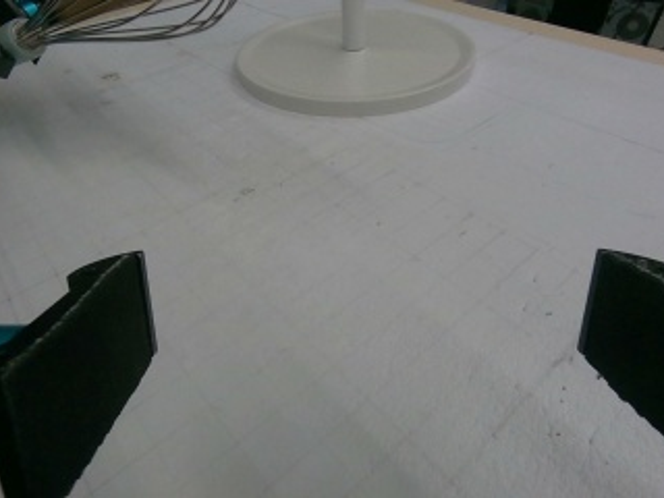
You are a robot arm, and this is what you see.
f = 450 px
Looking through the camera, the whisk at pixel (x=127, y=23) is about 20.2 inches away.
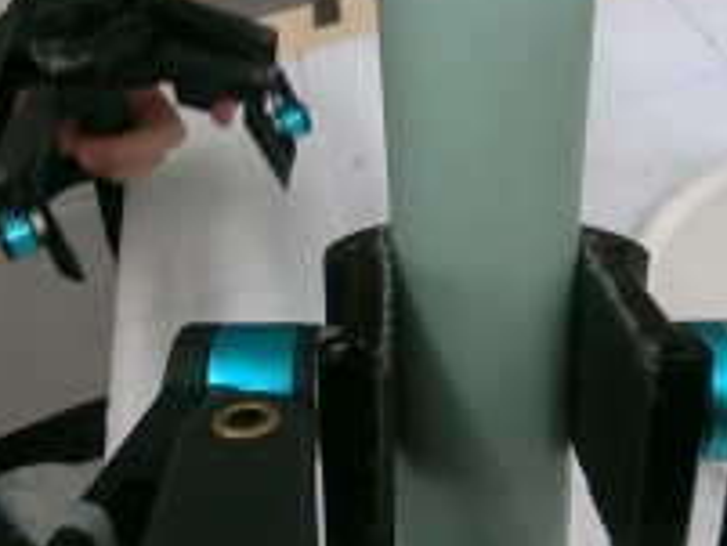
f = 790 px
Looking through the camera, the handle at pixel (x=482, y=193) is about 3.1 inches away.
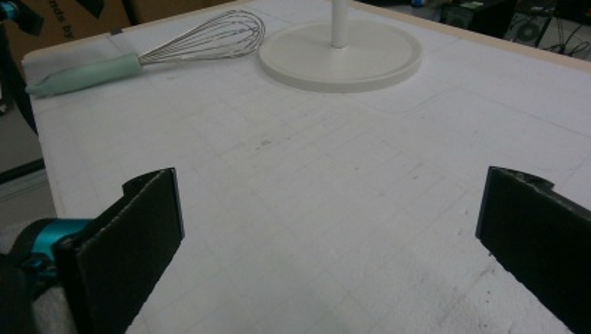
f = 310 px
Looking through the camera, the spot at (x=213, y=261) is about 7.5 inches away.
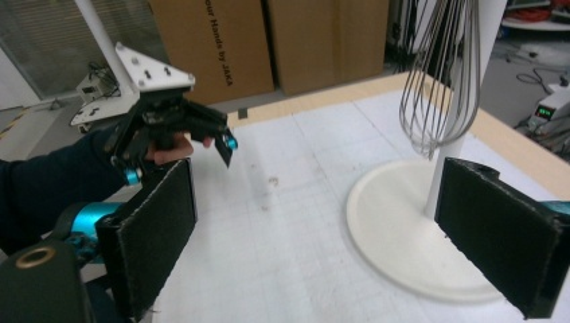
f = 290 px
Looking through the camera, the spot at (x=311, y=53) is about 71.6 inches away.
